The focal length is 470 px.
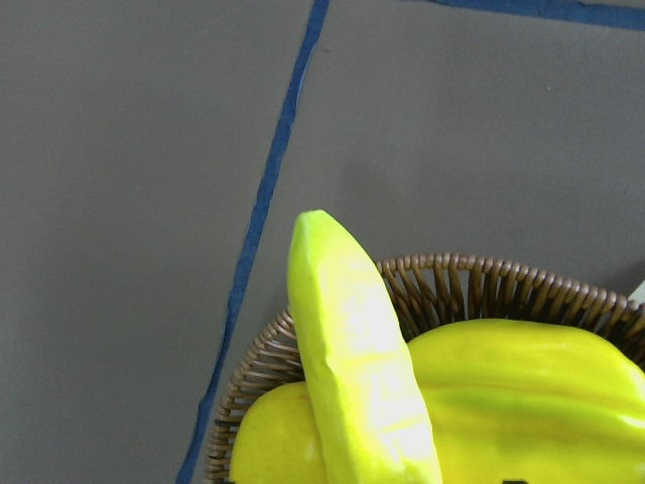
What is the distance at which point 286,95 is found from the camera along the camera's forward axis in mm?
271

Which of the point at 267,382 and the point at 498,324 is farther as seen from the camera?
the point at 267,382

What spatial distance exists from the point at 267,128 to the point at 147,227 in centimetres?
10.2

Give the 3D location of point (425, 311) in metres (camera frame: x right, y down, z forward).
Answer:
(0.048, 0.033, 0.220)

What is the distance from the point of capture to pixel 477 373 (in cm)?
17.6

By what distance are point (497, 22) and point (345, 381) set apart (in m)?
0.20

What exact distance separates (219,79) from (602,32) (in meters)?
0.21

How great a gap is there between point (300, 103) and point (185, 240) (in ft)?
0.36

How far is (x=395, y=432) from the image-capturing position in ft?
0.50

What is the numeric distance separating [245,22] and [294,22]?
0.03 metres

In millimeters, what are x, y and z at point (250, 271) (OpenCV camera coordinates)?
(-43, 19, 276)

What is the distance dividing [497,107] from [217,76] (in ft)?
0.54

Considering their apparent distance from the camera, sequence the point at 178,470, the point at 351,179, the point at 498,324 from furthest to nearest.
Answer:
1. the point at 178,470
2. the point at 351,179
3. the point at 498,324

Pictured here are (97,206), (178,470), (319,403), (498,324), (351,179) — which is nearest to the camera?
(319,403)

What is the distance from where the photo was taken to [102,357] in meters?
0.31

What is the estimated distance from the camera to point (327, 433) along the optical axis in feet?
0.51

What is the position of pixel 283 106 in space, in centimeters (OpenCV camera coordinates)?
(-2.3, -7.8, 27.2)

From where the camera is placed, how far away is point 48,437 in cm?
32.3

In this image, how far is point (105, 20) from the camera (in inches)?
12.48

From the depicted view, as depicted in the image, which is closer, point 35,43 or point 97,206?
point 97,206

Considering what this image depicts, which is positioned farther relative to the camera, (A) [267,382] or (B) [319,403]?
(A) [267,382]

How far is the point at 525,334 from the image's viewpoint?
181 millimetres

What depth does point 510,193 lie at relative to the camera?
23.1 centimetres
